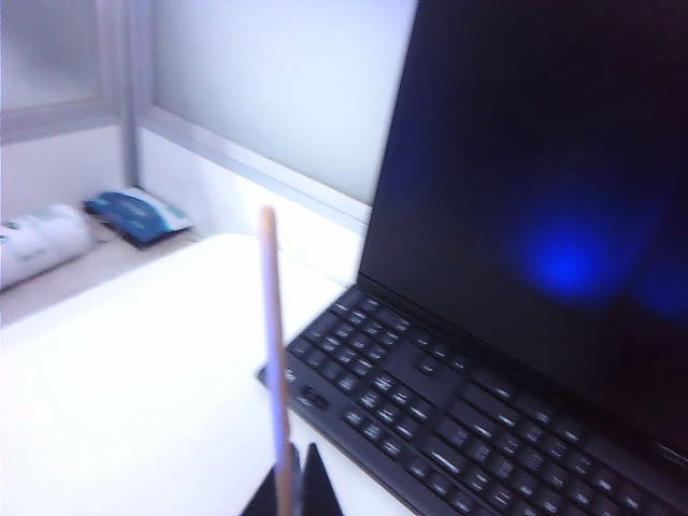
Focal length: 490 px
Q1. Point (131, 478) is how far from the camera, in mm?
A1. 353

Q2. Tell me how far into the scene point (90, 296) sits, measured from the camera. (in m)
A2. 0.503

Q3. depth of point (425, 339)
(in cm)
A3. 45.7

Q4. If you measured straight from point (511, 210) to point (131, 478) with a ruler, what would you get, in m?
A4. 0.334

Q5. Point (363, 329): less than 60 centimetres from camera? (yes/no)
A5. Yes

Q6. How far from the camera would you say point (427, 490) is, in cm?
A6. 36.3

